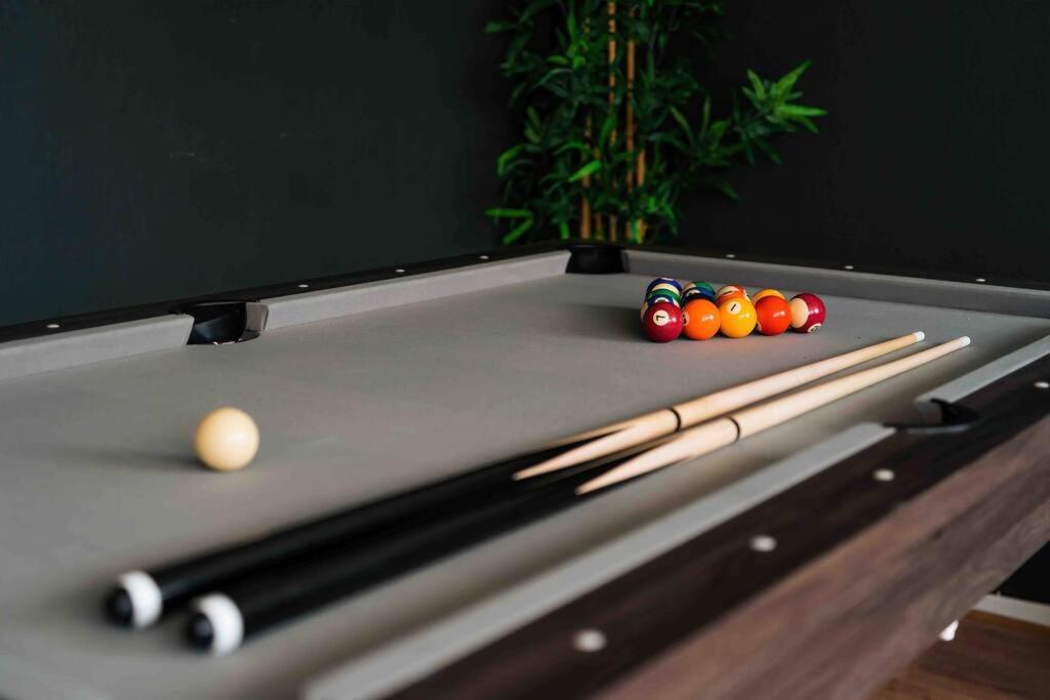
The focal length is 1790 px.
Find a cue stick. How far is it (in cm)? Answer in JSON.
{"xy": [418, 501], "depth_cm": 158.8}
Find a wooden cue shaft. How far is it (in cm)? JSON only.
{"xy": [707, 406], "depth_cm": 190.5}
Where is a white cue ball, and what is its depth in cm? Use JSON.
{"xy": [226, 439], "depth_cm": 170.6}
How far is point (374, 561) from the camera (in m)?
1.47
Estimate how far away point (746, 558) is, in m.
1.49
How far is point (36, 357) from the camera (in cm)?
209.6
